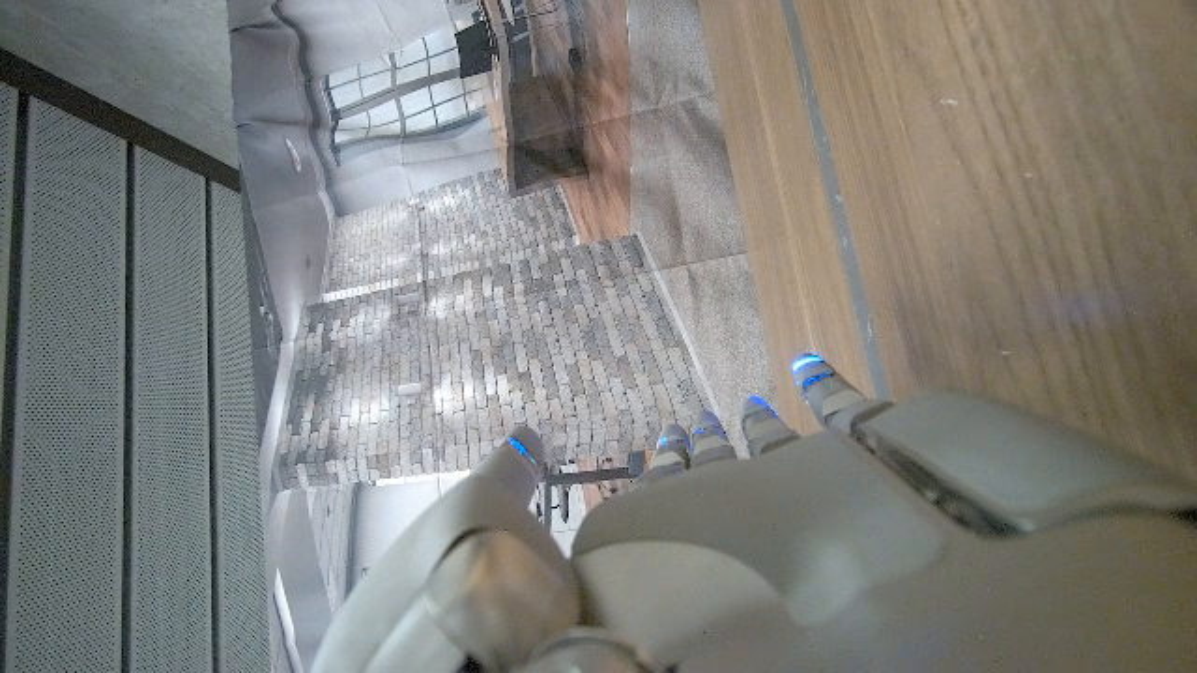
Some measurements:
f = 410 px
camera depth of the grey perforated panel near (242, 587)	130.1cm.
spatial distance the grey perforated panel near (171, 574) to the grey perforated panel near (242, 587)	20.5cm.
